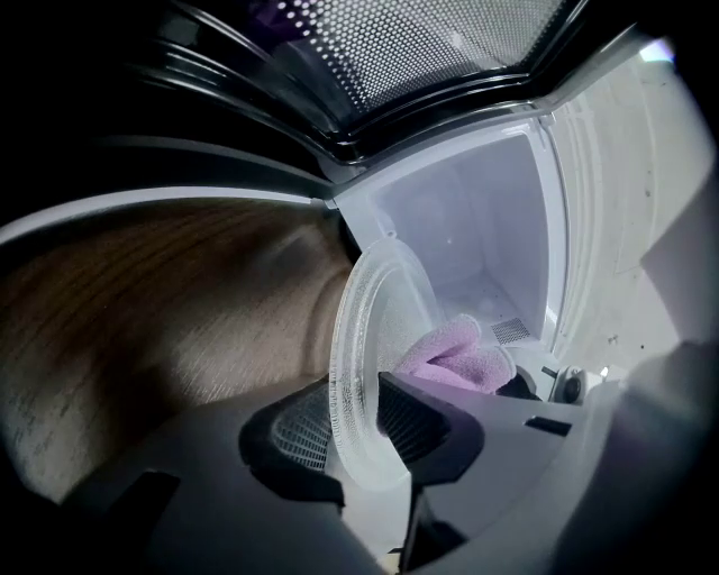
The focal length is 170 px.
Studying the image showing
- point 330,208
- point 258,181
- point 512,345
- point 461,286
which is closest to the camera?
point 258,181

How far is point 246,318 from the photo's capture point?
0.07 metres

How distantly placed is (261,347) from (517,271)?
1.351ft

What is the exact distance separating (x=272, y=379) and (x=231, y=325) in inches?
1.35

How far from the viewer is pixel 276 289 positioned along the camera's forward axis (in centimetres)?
9.8

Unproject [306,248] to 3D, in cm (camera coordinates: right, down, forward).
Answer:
(-4.4, -3.4, 13.6)

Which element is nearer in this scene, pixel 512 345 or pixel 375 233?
pixel 375 233

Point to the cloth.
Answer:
[456, 353]

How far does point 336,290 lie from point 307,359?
0.246ft

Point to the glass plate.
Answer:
(372,348)

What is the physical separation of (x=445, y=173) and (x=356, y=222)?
306mm

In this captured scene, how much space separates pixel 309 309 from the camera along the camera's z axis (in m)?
0.12

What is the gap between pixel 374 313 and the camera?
12.8 centimetres

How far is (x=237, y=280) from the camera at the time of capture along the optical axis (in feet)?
0.25

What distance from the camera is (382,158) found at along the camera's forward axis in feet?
0.36

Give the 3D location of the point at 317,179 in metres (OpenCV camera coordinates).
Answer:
(-0.028, -0.074, 0.100)

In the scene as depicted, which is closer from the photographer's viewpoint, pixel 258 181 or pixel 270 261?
pixel 258 181

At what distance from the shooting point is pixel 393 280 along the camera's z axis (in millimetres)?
149

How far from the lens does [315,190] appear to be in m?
0.12
